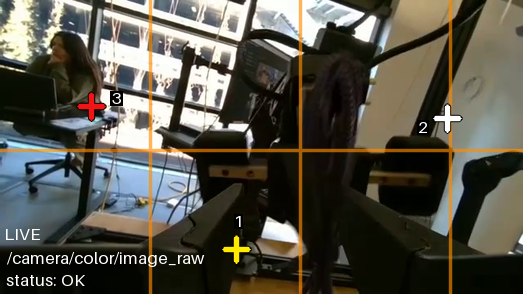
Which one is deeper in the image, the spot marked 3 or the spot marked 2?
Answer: the spot marked 2
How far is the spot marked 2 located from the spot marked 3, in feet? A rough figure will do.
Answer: 12 ft
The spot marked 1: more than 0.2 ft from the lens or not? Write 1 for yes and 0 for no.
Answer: 1
